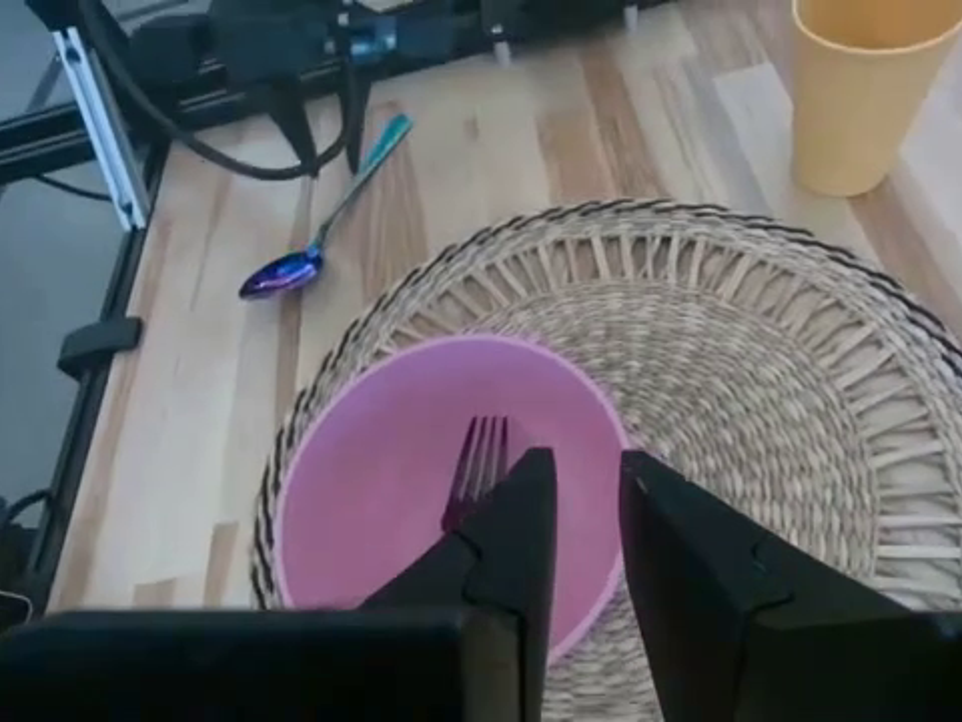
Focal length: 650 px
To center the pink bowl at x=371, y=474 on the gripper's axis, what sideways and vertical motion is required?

To line the gripper up with the pink bowl at x=371, y=474 in its own frame, it should move 8.6 centimeters to the left and 10.3 centimeters down.

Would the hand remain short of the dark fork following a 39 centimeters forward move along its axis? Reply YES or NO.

NO

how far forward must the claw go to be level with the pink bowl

Around 17.8 centimeters to go.

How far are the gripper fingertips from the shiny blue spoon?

roughly 37.4 centimeters

